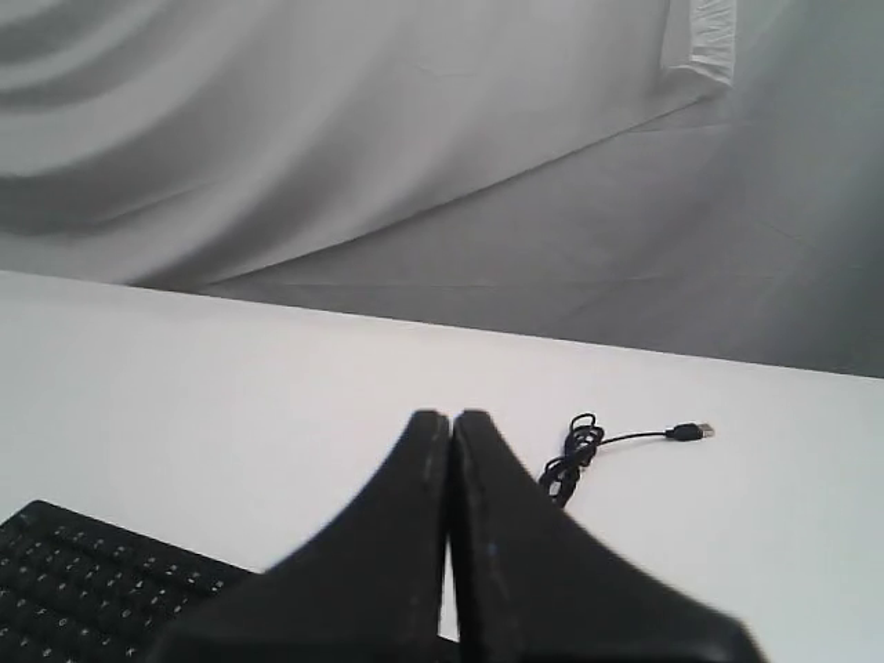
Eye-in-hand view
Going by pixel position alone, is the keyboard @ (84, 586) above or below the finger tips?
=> below
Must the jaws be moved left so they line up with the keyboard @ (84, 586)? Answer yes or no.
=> yes
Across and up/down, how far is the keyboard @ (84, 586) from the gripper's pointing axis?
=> 22.0cm to the left, then 23.9cm down
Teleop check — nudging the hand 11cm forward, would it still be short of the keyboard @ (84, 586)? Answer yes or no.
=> yes
